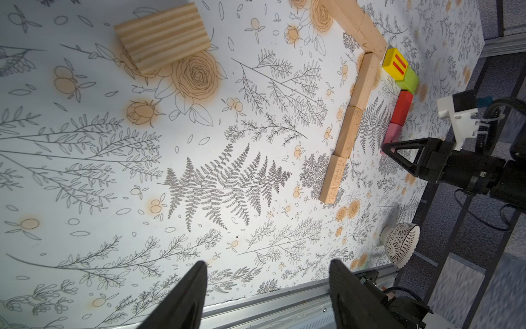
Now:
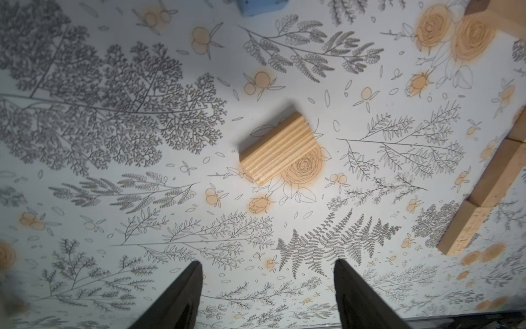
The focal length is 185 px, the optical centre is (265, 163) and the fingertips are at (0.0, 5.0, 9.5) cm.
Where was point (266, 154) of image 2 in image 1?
[149, 31]
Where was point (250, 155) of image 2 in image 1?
[128, 23]
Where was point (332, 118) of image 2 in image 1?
[226, 34]
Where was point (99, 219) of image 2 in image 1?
out of view
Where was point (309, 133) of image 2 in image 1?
[200, 27]
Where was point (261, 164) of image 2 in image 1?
[143, 42]
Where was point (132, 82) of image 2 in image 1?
out of view
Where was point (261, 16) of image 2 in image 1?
out of view
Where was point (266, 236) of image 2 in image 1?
[151, 162]
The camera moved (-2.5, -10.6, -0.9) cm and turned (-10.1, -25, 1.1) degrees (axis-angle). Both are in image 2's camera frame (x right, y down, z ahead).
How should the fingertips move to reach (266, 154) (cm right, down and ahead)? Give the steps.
Match in image 1: (149, 31)
Lens distortion: small
With the camera's turn undone = (149, 31) rotated by (10.1, 25, -1.1) degrees = (231, 5)
Disparity in y = 5 − 154 = -149 px
Pixels from centre = 5 − 163 = -158 px
Depth = (focal length × move down − pixels from centre × move ahead) / disparity = (185 × (-10.6) − (-158) × (-0.9)) / (-149) = (-1961 − 142.2) / (-149) = -2103.2 / (-149) = 14.1 cm
Right of the camera = (x − centre x) × depth / focal length = (266 − 265) × 14.1 / 185 = 0.1 cm
Down from the camera = (y − centre y) × depth / focal length = (154 − 163) × 14.1 / 185 = -0.7 cm
From the fingertips = (right, down, depth) − fingertips = (0.1, -0.7, 14.1) − (0.0, 5.0, 9.5) = (0.1, -5.7, 4.6) cm
Between the fingers? no
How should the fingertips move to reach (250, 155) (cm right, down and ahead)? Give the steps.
Match in image 1: (128, 23)
Lens distortion: small
With the camera's turn undone = (128, 23) rotated by (10.1, 25, -1.1) degrees = (214, 3)
Disparity in y = 3 − 155 = -152 px
Pixels from centre = 3 − 163 = -160 px
Depth = (focal length × move down − pixels from centre × move ahead) / disparity = (185 × (-10.6) − (-160) × (-0.9)) / (-152) = (-1961 − 144) / (-152) = -2105 / (-152) = 13.8 cm
Right of the camera = (x − centre x) × depth / focal length = (250 − 265) × 13.8 / 185 = -1.1 cm
Down from the camera = (y − centre y) × depth / focal length = (155 − 163) × 13.8 / 185 = -0.6 cm
From the fingertips = (right, down, depth) − fingertips = (-1.1, -0.6, 13.8) − (0.0, 5.0, 9.5) = (-1.1, -5.6, 4.3) cm
Between the fingers? no
